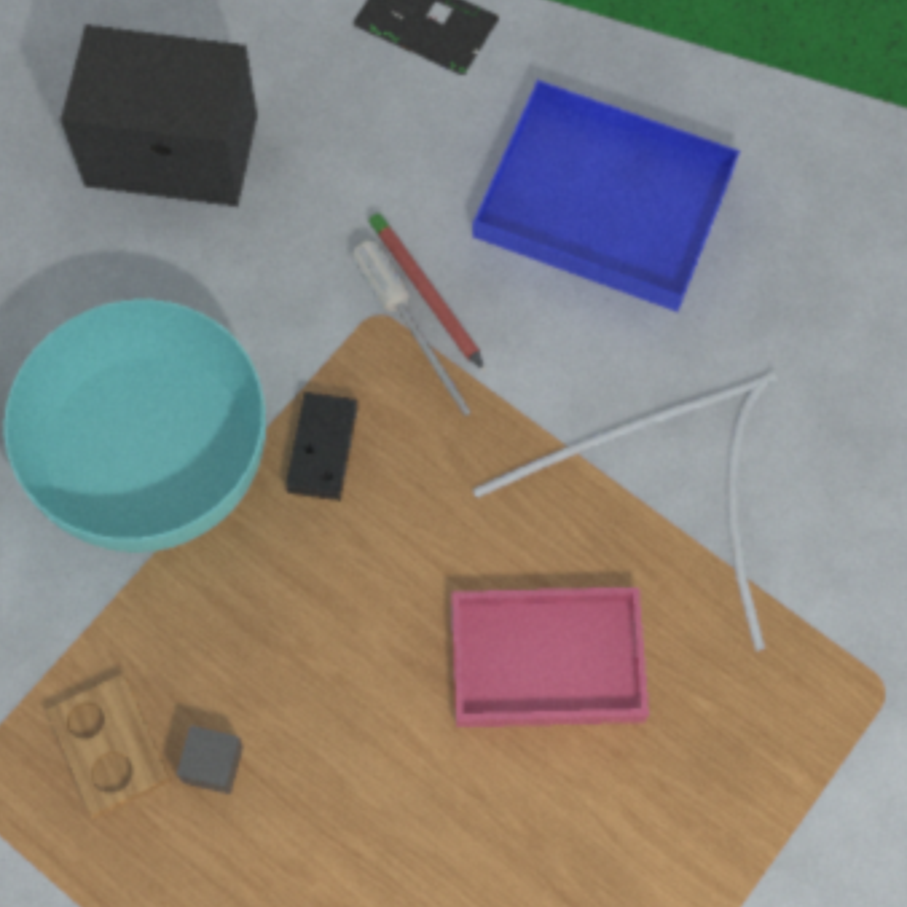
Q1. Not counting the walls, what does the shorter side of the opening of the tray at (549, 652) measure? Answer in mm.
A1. 67 millimetres

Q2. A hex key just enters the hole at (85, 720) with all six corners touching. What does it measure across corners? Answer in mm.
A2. 21 millimetres

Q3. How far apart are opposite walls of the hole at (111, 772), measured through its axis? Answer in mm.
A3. 23 millimetres

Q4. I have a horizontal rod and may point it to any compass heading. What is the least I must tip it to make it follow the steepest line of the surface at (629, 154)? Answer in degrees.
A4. 0°

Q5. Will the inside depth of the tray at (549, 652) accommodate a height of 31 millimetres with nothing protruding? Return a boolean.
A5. false

